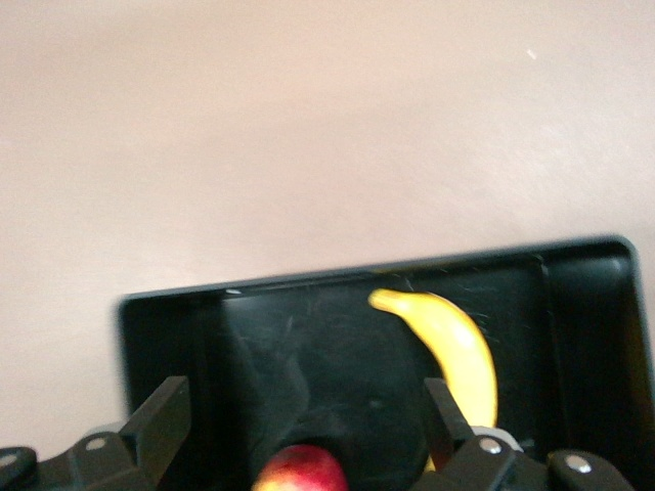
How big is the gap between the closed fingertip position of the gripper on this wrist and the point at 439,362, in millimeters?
163

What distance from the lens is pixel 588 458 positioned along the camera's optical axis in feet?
0.312

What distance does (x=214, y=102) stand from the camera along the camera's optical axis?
1.155ft

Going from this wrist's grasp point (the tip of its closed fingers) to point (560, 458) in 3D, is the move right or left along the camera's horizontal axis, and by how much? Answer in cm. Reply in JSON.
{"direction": "right", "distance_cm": 6.7}

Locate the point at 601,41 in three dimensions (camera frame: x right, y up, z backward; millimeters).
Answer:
(218, 168, -318)

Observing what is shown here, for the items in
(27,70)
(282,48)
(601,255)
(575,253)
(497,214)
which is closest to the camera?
(601,255)

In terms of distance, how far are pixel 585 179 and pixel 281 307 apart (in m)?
0.269

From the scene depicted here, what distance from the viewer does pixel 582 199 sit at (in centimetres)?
31.6

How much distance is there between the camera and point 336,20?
34.1 cm

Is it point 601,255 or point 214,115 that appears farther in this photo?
point 214,115

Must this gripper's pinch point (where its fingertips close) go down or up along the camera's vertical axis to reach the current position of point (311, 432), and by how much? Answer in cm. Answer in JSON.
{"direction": "down", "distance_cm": 9.2}

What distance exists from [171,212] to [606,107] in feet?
1.231

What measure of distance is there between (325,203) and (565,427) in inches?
10.36

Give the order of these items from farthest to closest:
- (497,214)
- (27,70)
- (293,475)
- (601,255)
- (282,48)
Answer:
1. (27,70)
2. (282,48)
3. (497,214)
4. (293,475)
5. (601,255)

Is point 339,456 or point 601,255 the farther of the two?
point 339,456

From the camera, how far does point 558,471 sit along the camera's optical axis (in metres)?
0.094

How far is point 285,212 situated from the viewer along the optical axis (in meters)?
0.343

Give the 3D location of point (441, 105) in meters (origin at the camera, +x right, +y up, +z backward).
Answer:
(0.093, 0.120, -0.330)

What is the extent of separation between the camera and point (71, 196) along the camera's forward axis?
0.366 m

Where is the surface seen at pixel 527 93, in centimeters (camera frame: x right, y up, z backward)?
(16.1, 12.8, -32.3)

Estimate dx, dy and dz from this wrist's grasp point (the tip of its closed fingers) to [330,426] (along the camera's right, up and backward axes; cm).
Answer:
(1.0, -8.6, -16.8)

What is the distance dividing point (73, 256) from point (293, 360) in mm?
227

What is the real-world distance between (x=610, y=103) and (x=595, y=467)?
32.3 cm

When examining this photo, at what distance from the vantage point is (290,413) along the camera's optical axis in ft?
1.102

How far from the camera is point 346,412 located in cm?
33.1

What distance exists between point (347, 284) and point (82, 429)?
278 mm
